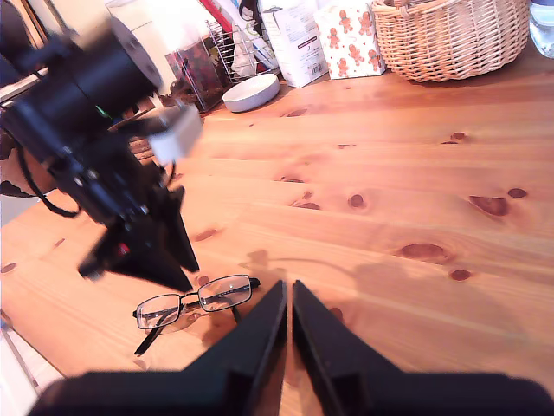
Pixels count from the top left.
Depth estimate for the point at x=28, y=354, please. A rough figure will do.
=> 418 mm.
Which is farther out, the point at x=37, y=244 or the shallow pale bowl near x=252, y=91?
=> The shallow pale bowl near x=252, y=91.
i need the depth for the point at x=99, y=59
A rough figure will do.
=> 256 mm.
